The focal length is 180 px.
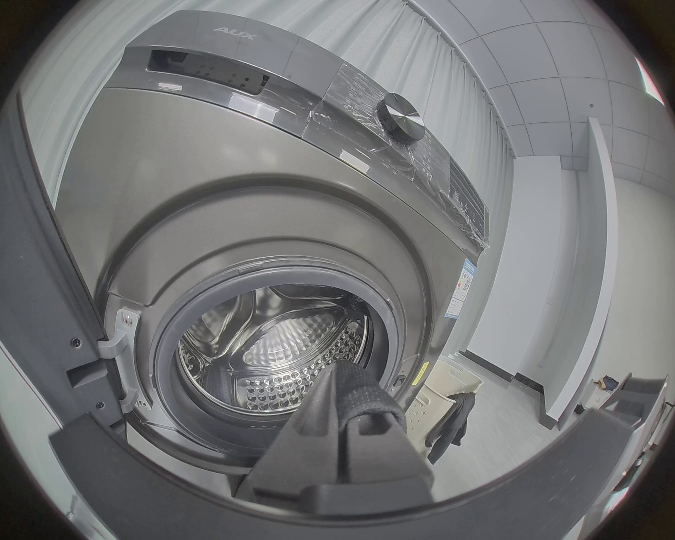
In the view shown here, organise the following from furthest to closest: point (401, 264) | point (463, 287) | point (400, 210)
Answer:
point (463, 287), point (401, 264), point (400, 210)

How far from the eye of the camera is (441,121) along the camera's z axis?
0.90 meters

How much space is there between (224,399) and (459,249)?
1.830 feet

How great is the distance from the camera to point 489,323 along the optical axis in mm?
1784

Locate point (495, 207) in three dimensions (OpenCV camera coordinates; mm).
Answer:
(1676, -651, 1493)

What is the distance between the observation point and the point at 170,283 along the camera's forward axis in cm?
12.2

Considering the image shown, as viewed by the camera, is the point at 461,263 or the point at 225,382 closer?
the point at 461,263

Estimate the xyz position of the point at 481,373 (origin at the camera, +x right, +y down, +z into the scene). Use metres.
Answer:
(1.620, 1.179, 1.544)

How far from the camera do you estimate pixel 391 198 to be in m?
0.18

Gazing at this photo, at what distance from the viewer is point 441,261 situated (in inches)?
9.83

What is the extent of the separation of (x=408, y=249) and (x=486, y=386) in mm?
2068

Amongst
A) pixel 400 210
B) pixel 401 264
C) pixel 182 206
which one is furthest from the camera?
pixel 401 264

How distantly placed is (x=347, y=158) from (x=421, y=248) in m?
0.14

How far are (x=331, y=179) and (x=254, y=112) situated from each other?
87 millimetres

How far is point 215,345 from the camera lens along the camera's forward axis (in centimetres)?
41.6

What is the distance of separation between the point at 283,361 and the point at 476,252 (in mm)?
563

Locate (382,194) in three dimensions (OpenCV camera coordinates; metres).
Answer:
(0.046, -0.077, 0.177)

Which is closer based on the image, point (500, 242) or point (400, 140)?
point (400, 140)

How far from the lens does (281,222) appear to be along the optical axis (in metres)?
0.15

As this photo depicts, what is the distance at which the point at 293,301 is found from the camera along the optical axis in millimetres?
482

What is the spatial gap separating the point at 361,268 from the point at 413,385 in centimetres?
29.3

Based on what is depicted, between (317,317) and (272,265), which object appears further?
(317,317)

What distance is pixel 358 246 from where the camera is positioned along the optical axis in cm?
19.4
